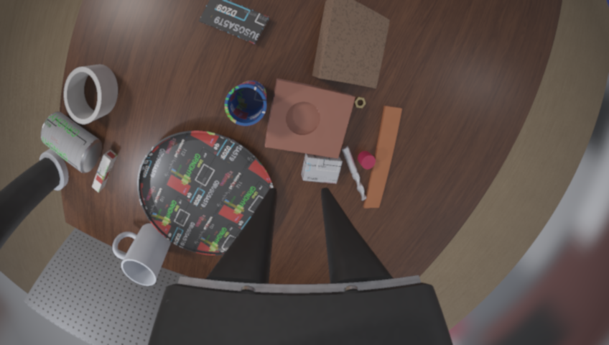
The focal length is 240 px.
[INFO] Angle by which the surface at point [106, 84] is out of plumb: 0°
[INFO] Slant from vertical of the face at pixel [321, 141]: 90°
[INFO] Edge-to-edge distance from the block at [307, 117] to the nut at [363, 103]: 1.2 cm
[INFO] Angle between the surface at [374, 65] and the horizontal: 29°
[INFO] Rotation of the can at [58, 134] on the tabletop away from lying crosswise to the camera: 36°
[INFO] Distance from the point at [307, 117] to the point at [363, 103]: 9.6 cm
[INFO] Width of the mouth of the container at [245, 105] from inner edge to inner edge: 4.3 cm
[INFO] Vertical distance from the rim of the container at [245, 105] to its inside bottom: 7.7 cm
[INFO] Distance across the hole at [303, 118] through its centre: 4.8 cm
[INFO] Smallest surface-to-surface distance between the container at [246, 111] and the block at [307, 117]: 0.9 cm
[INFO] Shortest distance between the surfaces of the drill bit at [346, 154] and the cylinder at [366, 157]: 0.8 cm
